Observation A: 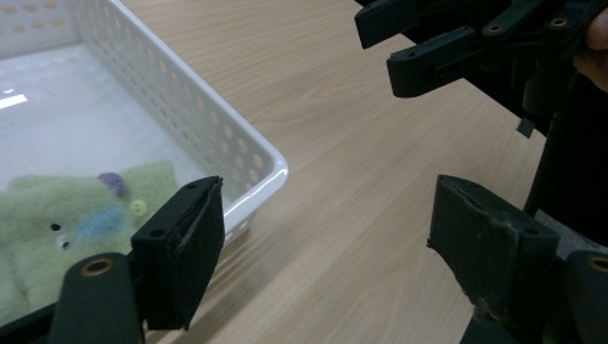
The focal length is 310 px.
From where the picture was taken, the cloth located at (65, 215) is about 160 mm away.
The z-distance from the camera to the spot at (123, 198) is 187 mm.
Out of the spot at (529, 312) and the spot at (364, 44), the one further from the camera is the spot at (364, 44).
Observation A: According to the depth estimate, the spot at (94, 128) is 260 mm from the camera.
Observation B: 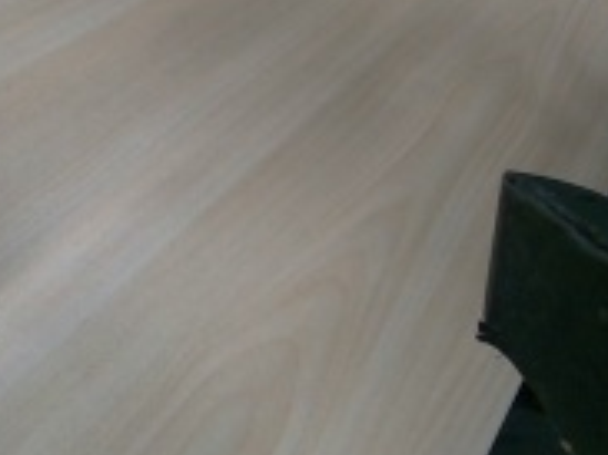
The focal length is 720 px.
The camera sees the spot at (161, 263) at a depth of 216 mm.
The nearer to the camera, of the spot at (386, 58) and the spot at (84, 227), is the spot at (84, 227).
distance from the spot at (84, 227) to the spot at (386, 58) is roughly 164 mm
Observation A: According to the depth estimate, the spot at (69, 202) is 162 mm from the camera.
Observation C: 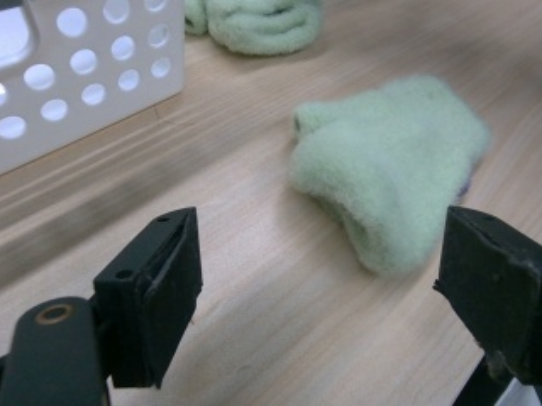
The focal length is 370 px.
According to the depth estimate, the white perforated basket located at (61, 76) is 129 mm from the camera.
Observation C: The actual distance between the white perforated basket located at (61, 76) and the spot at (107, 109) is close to 27 mm.
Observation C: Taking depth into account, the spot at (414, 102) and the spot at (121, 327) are 161 mm apart.
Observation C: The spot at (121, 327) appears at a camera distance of 67 mm.
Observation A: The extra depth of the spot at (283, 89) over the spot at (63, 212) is 195 mm.
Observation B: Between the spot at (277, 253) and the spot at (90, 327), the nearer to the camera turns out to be the spot at (90, 327).
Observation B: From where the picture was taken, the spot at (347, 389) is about 220 mm away.
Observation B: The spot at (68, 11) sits 257 mm from the camera.
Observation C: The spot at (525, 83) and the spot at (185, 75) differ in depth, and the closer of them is the spot at (185, 75).
